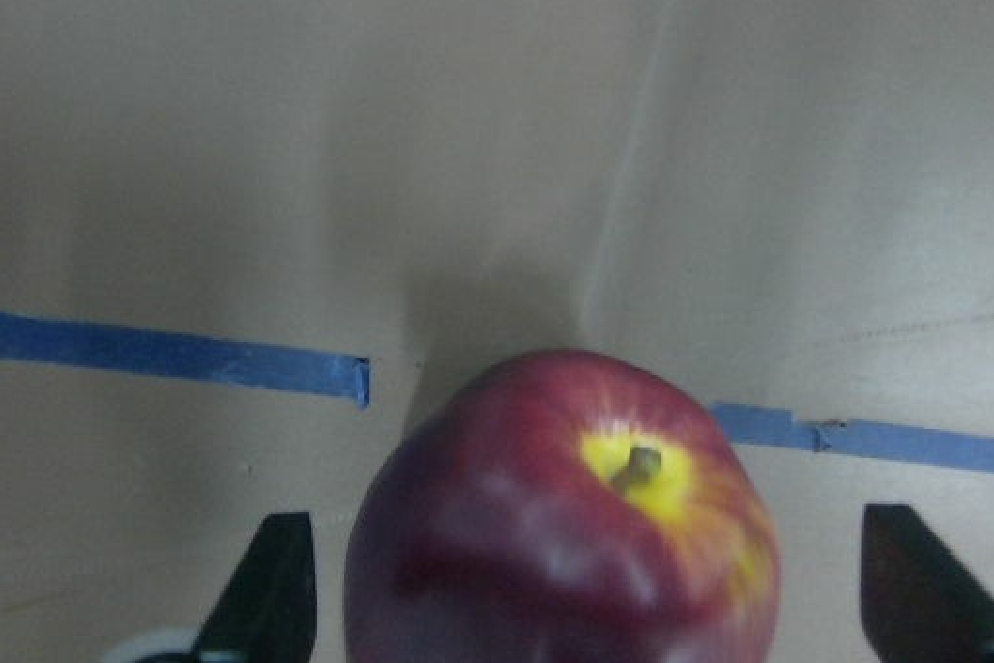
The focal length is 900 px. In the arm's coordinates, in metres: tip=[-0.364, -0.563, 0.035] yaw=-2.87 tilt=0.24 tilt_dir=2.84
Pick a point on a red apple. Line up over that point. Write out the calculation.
Red apple: at (573, 520)
Going straight down, the gripper lands at: (581, 527)
Gap right in the image ≈ -0.002 m
Gap up in the image ≈ 0.005 m
Image right, in the arm's axes = (cos(yaw), sin(yaw)) = (cos(-2.87), sin(-2.87)) = (-0.963, -0.268)
Image up, in the arm's axes = (-sin(yaw), cos(yaw)) = (0.268, -0.963)
Move = gap right × image right + gap up × image up = -0.002 × (-0.963, -0.268) + 0.005 × (0.268, -0.963) = (0.003, -0.004) m
Goal = tip + move = (-0.364, -0.563) + (0.003, -0.004) = (-0.361, -0.567) m
Length of the move = √(0.003² + (-0.004)²) = 0.005 m
Lined up to begin with (within 0.02 m)? 0.005 < 0.02, so yes
